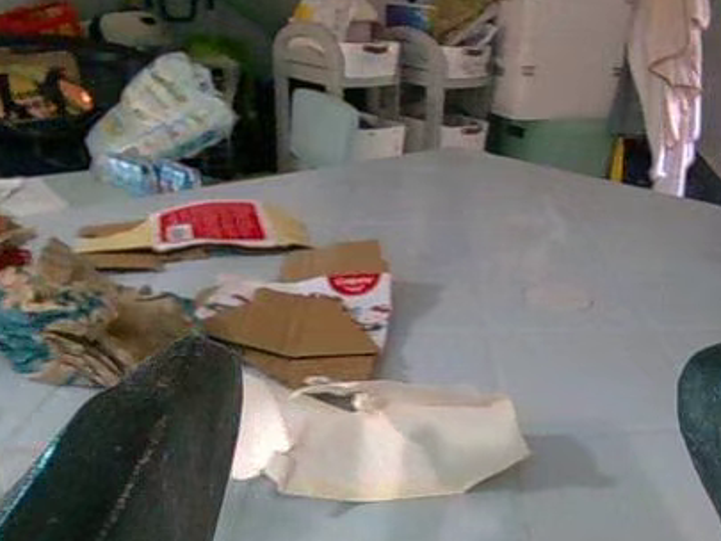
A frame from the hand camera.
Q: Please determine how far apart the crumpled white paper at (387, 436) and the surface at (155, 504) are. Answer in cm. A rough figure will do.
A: 24
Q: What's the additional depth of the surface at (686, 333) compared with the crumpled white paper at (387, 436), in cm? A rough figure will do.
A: 15
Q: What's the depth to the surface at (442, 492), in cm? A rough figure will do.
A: 29
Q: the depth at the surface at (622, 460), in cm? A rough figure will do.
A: 32
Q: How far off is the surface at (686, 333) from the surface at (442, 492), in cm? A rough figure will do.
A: 25
